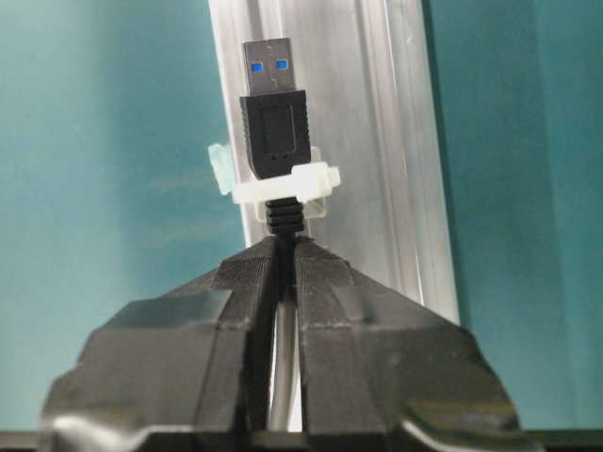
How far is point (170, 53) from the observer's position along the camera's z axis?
0.660 ft

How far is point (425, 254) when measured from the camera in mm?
195

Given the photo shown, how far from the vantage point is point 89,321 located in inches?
8.27

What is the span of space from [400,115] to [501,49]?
0.159 ft

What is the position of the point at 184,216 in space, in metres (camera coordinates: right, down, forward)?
(-0.038, -0.006, 0.207)

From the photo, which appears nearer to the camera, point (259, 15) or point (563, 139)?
point (259, 15)

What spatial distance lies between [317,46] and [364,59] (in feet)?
0.046

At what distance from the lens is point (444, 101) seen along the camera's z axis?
0.203 metres

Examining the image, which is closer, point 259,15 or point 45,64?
point 259,15

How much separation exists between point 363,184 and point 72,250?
10.1 centimetres

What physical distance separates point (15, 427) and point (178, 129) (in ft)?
0.387

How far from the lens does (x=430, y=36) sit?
20.0cm

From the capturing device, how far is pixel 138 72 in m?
0.202

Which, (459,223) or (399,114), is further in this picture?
(459,223)

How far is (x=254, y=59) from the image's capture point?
156 millimetres

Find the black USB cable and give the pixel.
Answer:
(276, 121)

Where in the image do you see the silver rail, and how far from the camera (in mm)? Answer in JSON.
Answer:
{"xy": [376, 141], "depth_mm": 184}

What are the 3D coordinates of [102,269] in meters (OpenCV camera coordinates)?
(-0.067, 0.012, 0.208)

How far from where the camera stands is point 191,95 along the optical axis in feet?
0.665
